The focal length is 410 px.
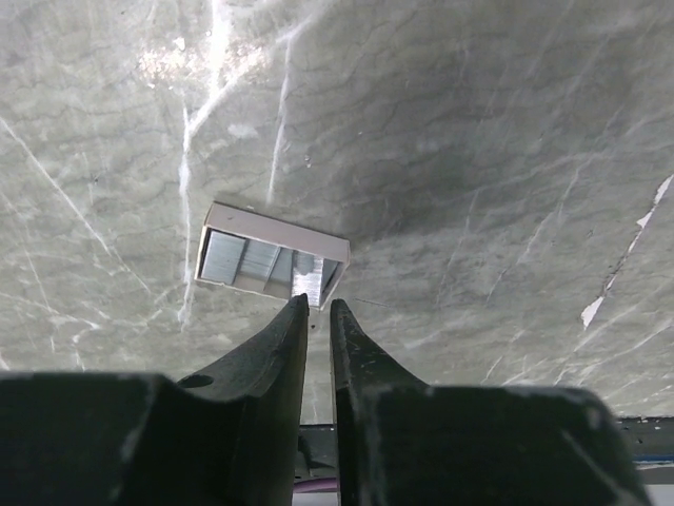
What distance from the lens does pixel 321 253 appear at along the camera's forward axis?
0.154 meters

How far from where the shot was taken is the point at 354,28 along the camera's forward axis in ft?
0.363

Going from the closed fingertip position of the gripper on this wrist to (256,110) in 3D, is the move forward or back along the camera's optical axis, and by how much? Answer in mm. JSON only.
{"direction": "back", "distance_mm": 23}

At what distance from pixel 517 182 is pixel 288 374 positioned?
103 millimetres

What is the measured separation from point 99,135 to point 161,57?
37 millimetres

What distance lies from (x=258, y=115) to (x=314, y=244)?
50mm

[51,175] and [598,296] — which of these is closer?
[51,175]

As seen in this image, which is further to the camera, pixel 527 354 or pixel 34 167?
pixel 527 354

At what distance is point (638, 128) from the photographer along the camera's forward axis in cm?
12.9

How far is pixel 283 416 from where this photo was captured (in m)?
0.093

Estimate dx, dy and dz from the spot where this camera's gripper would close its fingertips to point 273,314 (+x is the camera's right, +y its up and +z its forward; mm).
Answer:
(-24, -11, 48)

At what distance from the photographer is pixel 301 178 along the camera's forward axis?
0.144 metres

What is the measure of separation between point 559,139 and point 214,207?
12.0cm

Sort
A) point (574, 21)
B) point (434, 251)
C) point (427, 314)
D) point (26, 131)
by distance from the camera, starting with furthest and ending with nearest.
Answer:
point (427, 314)
point (434, 251)
point (26, 131)
point (574, 21)

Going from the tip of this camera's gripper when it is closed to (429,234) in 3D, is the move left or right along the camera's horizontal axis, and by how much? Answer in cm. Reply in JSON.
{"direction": "right", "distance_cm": 4.2}

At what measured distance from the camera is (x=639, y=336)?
20.7cm

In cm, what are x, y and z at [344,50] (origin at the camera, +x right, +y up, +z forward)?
(0.3, 5.7, 11.4)

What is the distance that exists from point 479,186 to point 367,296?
0.232ft

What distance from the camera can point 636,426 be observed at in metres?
0.275

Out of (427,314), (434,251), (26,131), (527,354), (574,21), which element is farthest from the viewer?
(527,354)

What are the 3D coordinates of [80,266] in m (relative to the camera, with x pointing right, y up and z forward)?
(-0.110, -0.005, 0.176)

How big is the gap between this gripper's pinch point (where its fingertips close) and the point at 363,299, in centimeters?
4.4

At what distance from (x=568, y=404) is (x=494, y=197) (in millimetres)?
126

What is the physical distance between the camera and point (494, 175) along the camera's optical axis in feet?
0.466

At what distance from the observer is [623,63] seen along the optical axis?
0.380ft

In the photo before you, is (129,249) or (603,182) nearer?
(603,182)

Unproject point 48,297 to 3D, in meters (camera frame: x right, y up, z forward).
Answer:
(-0.134, -0.020, 0.191)
